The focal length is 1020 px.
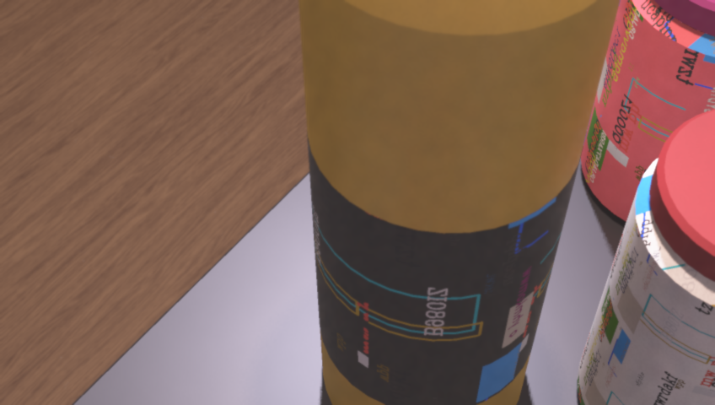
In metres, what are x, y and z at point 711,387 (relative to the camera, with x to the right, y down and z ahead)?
(0.121, 0.063, 0.351)

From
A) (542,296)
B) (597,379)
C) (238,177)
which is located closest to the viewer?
(542,296)

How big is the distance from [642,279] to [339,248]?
0.102m

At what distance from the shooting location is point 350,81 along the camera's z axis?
0.266m

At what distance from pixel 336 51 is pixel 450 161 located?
0.140 ft

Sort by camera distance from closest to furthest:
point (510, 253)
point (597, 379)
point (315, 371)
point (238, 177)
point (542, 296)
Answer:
point (510, 253), point (542, 296), point (597, 379), point (315, 371), point (238, 177)

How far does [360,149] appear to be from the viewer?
0.284 metres

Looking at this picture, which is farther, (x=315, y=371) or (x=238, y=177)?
(x=238, y=177)

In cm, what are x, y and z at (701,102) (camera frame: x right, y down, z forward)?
(13.9, -4.1, 41.5)

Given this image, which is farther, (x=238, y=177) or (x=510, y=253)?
(x=238, y=177)

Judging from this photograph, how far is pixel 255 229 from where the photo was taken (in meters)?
0.494

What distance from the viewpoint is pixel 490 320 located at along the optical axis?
34.3cm

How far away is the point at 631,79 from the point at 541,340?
120 millimetres

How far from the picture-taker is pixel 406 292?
0.327 meters

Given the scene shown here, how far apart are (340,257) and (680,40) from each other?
168 millimetres

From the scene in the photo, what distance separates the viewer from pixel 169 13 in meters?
1.885

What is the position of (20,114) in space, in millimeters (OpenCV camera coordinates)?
(-570, -149, 1730)

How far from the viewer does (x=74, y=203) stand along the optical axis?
1.610 metres

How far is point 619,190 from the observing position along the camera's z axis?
47.8cm

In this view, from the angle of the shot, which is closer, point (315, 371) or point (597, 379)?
point (597, 379)

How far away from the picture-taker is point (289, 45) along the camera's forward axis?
1.831 m

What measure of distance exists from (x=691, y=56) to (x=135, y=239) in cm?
126.3

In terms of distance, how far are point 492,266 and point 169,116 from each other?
1463mm
